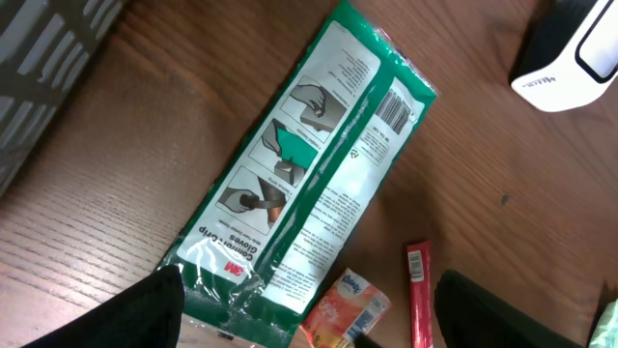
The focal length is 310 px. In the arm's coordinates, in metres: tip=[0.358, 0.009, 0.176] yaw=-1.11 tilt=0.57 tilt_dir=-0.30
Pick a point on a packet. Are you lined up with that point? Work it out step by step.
Packet: at (258, 245)
Spot straight below the gripper: (224, 204)
Error right in the picture ≈ 0.028 m
Error up in the picture ≈ -0.035 m
Picture right, in the arm's axes = (cos(yaw), sin(yaw)) = (cos(-1.11), sin(-1.11)) = (0.445, -0.896)
Picture up, in the arm's axes = (-sin(yaw), cos(yaw)) = (0.896, 0.445)
Move = error right × picture right + error up × picture up = 0.028 × (0.445, -0.896) + (-0.035) × (0.896, 0.445) = (-0.019, -0.041) m
Target = tip + move = (0.358, 0.009) + (-0.019, -0.041) = (0.339, -0.032) m
Distance to move = √((-0.019)² + (-0.041)²) = 0.045 m
Lined up (within 0.02 m)? 0.045 ≥ 0.02, so no
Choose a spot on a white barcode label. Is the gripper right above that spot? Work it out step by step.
White barcode label: at (415, 260)
Spot straight below the gripper: (224, 204)
Error right in the picture ≈ 0.201 m
Error up in the picture ≈ -0.071 m
Picture right, in the arm's axes = (cos(yaw), sin(yaw)) = (cos(-1.11), sin(-1.11)) = (0.445, -0.896)
Picture up, in the arm's axes = (-sin(yaw), cos(yaw)) = (0.896, 0.445)
Move = error right × picture right + error up × picture up = 0.201 × (0.445, -0.896) + (-0.071) × (0.896, 0.445) = (0.026, -0.212) m
Target = tip + move = (0.358, 0.009) + (0.026, -0.212) = (0.384, -0.203) m
Distance to move = √(0.026² + (-0.212)²) = 0.214 m
Lined up (within 0.02 m)? 0.214 ≥ 0.02, so no
